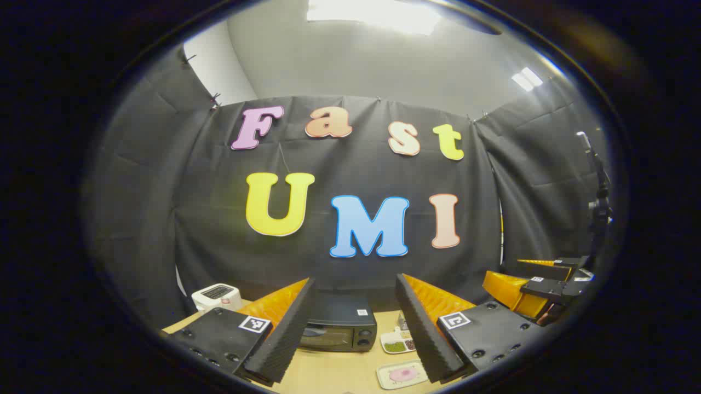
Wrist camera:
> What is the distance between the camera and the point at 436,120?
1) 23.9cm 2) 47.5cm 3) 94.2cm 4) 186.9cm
3) 94.2cm
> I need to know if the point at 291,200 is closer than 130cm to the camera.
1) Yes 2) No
1) Yes
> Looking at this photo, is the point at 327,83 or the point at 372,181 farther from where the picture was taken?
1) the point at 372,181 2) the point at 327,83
2) the point at 327,83
